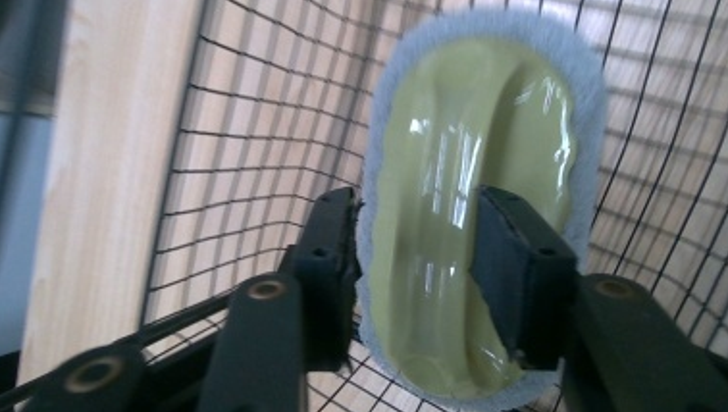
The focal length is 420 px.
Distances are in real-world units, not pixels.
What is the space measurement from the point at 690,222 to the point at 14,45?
1814 millimetres

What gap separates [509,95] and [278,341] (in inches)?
3.15

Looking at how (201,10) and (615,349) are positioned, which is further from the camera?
(201,10)

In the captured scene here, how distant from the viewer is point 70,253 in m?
0.284

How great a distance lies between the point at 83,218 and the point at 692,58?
32.7 centimetres

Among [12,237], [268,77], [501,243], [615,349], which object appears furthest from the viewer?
[12,237]

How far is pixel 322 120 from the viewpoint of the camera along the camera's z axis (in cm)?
18.9

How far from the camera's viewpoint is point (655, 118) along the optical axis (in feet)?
0.449

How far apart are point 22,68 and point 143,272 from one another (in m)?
1.534

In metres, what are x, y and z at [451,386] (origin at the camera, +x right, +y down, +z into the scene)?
(0.022, 0.046, 0.106)

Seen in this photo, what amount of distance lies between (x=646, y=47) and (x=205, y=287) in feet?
0.752

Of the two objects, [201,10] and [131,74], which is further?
[131,74]

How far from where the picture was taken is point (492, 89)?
9.8 centimetres

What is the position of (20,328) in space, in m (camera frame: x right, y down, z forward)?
(-1.003, 0.357, 1.234)

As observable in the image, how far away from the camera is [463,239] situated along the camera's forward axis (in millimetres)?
102

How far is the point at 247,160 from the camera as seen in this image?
0.209 m

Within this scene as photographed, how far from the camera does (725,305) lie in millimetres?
134

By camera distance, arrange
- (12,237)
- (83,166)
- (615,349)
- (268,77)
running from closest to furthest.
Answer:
(615,349)
(268,77)
(83,166)
(12,237)

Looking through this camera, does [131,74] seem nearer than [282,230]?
No

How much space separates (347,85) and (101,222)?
0.192 m

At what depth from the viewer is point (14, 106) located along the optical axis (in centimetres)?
106.9

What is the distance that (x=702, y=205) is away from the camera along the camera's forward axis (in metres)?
0.134

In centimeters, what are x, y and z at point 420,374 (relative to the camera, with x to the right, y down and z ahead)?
(1.5, 4.4, 10.9)
